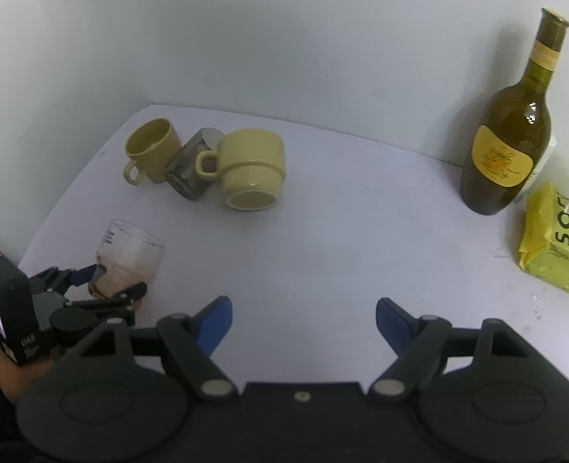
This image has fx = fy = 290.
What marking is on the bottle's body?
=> It has a yellow label with dark printing on it.
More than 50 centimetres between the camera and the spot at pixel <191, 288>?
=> no
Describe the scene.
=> A pale tabletop against a light wall holds two yellowish mugs and a grey cup near the back, with a dark bottle and a yellow packet on the right. On the left, a black mechanical gripper is at a clear, pinkish glass. A black gripper with blue-tipped fingers fills the bottom of the view.
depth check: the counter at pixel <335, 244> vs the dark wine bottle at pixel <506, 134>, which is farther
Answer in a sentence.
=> Of the counter at pixel <335, 244> and the dark wine bottle at pixel <506, 134>, the one farther from the camera is the counter.
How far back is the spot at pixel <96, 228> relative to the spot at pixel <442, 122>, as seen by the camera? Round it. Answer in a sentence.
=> Seen from the camera, the spot at pixel <96, 228> lies further off than the spot at pixel <442, 122> by about 10 centimetres.
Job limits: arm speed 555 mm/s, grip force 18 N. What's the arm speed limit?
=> 555 mm/s
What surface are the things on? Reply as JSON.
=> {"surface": "tabletop", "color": "pale white"}
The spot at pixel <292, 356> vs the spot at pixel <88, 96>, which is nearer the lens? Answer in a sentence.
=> Depth-wise, of the spot at pixel <292, 356> and the spot at pixel <88, 96>, the nearer is the spot at pixel <292, 356>.
